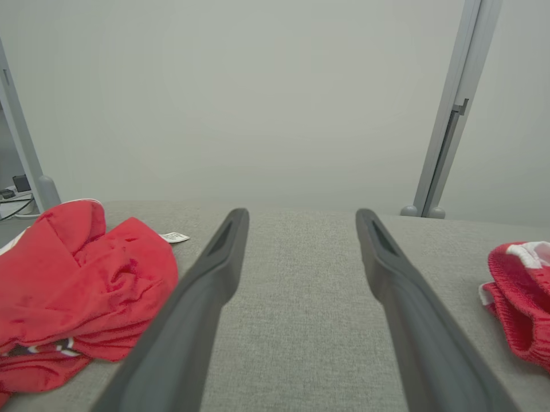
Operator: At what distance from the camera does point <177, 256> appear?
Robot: 11.9 inches.
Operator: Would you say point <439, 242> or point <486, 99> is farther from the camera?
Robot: Point <486, 99>.
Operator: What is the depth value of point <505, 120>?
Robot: 20.7 inches.
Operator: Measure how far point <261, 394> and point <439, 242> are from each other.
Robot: 10.2 inches.
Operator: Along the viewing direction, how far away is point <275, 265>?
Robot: 11.2 inches.
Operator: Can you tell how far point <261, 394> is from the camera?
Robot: 7.0 inches.
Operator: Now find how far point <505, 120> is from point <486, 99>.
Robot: 2.6 inches.
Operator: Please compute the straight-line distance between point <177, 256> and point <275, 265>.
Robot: 4.0 inches.
